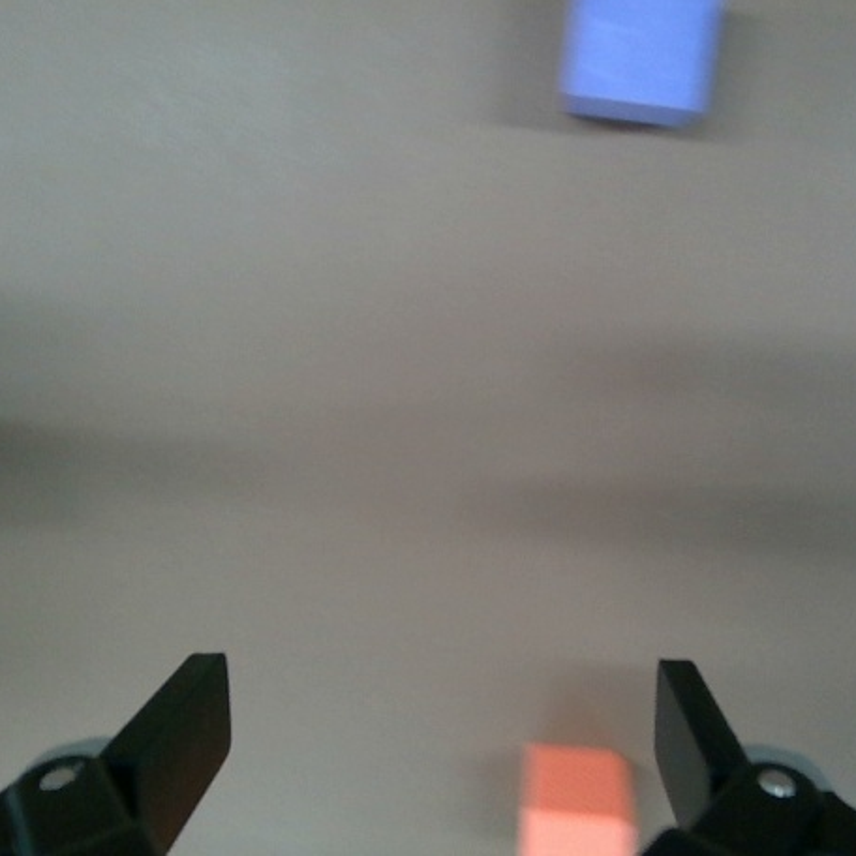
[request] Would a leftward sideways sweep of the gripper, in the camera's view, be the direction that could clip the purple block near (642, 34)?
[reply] no
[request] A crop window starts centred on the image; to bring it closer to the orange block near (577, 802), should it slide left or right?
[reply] right
